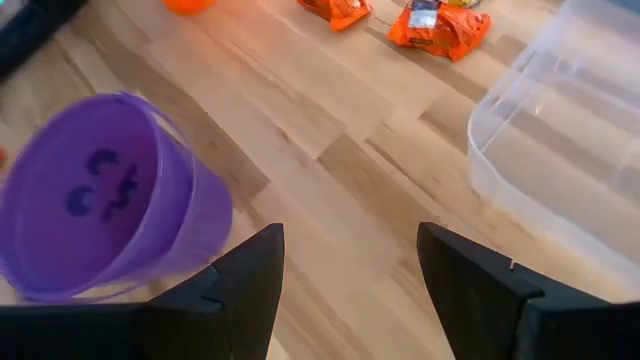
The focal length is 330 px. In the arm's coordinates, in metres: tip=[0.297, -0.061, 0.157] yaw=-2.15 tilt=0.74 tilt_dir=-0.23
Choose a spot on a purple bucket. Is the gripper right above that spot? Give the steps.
Purple bucket: at (100, 209)
Going straight down, the gripper lands at: (402, 269)
Gap right in the image ≈ -0.271 m
Gap up in the image ≈ 0.055 m
Image right, in the arm's axes = (cos(yaw), sin(yaw)) = (cos(-2.15), sin(-2.15)) = (-0.547, -0.837)
Image up, in the arm's axes = (-sin(yaw), cos(yaw)) = (0.837, -0.547)
Move = gap right × image right + gap up × image up = -0.271 × (-0.547, -0.837) + 0.055 × (0.837, -0.547) = (0.194, 0.197) m
Target = tip + move = (0.297, -0.061) + (0.194, 0.197) = (0.491, 0.136) m
Length of the move = √(0.194² + 0.197²) = 0.276 m
Lined up (within 0.02 m)? 0.276 ≥ 0.02, so no
